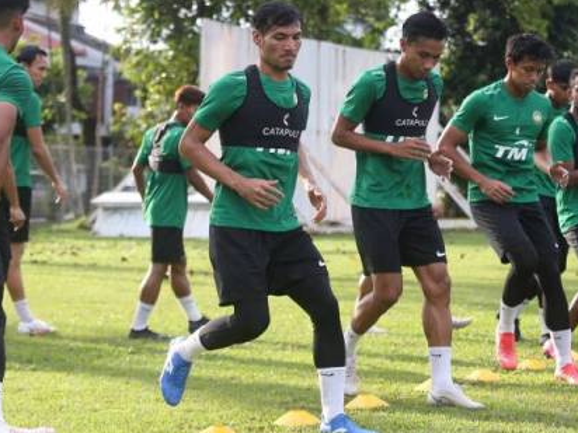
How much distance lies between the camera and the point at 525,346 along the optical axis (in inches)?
416

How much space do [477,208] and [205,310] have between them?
202 inches

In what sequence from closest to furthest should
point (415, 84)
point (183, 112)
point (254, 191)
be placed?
point (254, 191)
point (415, 84)
point (183, 112)

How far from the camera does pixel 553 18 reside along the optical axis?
42400 millimetres

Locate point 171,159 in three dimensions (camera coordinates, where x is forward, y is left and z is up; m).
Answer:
(11.35, 0.97, 0.48)

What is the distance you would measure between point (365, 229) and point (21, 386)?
2.38 meters

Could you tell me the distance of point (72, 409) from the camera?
753 cm

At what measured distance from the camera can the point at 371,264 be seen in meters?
7.71

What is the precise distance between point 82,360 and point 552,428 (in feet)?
13.0

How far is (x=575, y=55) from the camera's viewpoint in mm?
42900

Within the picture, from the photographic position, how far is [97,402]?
7.76 metres

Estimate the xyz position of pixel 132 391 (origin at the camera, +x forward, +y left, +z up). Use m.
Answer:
(8.16, 0.93, -1.04)

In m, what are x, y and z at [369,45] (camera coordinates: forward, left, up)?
(37.08, -2.18, 4.62)

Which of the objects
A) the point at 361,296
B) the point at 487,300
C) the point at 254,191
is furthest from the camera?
the point at 487,300

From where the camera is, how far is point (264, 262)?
6.66 metres

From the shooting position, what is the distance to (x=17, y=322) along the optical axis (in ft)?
39.8

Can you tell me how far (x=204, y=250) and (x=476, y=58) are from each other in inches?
879

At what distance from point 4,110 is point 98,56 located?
6469 cm

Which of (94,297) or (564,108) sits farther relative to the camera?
(94,297)

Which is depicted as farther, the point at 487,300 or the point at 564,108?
the point at 487,300

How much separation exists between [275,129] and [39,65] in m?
4.50

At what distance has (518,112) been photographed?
8.62 m

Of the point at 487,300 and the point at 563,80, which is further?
the point at 487,300
